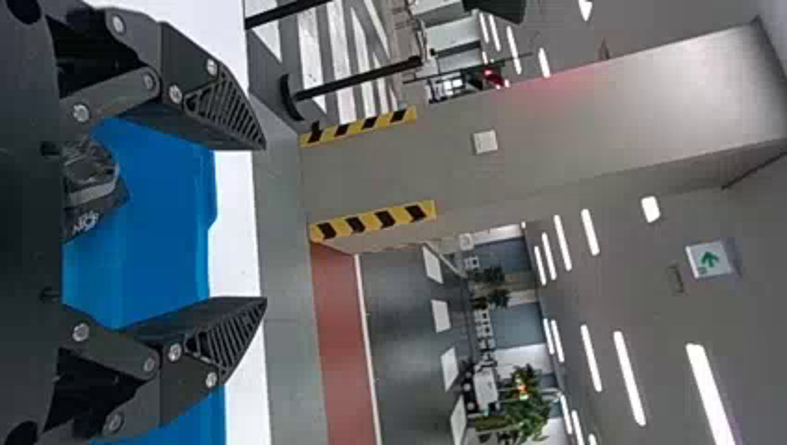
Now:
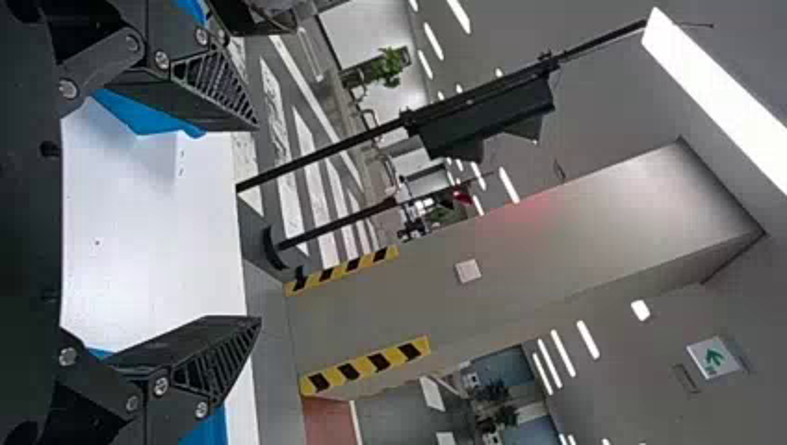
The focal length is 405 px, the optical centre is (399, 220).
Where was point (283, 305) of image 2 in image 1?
[297, 156]
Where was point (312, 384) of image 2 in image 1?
[320, 231]
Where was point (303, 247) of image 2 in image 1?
[321, 101]
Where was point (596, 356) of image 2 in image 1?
[595, 253]
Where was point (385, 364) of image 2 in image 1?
[390, 221]
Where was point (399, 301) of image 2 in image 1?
[412, 164]
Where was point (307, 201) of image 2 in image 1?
[328, 55]
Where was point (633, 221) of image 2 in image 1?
[671, 110]
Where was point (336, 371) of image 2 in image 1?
[344, 223]
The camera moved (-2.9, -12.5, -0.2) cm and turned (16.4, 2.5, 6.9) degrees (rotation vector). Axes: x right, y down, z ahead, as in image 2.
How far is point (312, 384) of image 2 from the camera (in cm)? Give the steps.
Match in image 1: (320, 231)
Lens distortion: small
With the camera's turn undone = (320, 231) rotated by (-16.4, -2.5, -6.9) degrees = (306, 363)
Shift in y = 363 - 384 = -21 px
Pixels from centre = 363 - 220 = 143 px
Depth = (focal length * move down - pixels from centre * move ahead) / shift = (405 * (-12.5) - 143 * (-0.2)) / (-21) = (-5062.5 - (-28.6)) / (-21) = -5033.9 / (-21) = 239.7 cm
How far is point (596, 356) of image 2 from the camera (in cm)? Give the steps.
Match in image 1: (595, 253)
Lens distortion: small
With the camera's turn undone = (595, 253) rotated by (-16.4, -2.5, -6.9) degrees = (594, 349)
Shift in y = 349 - 356 = -7 px, too small to triangulate
Depth ≈ 580.5 cm
